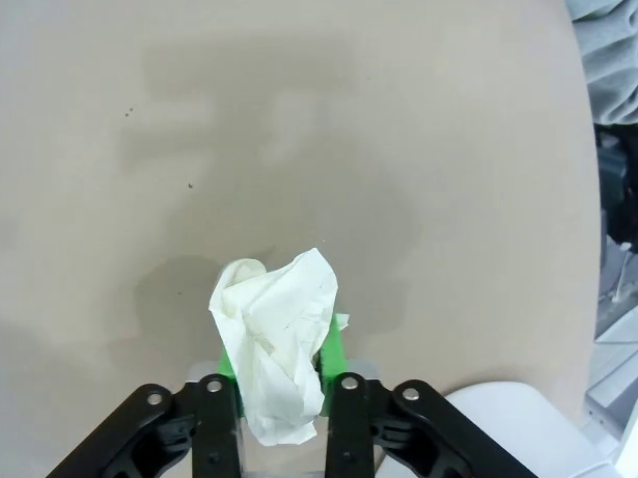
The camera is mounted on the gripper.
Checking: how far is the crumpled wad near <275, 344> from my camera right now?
5in
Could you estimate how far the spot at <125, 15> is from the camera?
4in
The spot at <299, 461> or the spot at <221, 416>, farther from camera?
the spot at <299, 461>
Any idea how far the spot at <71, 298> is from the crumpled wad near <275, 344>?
4in
